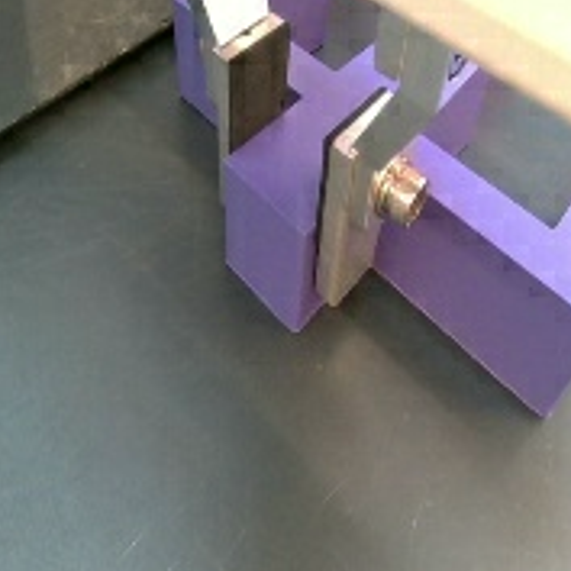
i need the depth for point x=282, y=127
6.4in, roughly.
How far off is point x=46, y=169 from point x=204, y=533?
I get 4.6in.
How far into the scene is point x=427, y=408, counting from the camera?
5.5in from the camera.
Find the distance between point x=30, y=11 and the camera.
Depth: 7.0in.
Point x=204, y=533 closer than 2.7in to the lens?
No.
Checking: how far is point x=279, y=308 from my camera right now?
Roughly 5.9in.
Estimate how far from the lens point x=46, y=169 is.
Close to 6.9in.
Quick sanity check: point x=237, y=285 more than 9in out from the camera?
No.
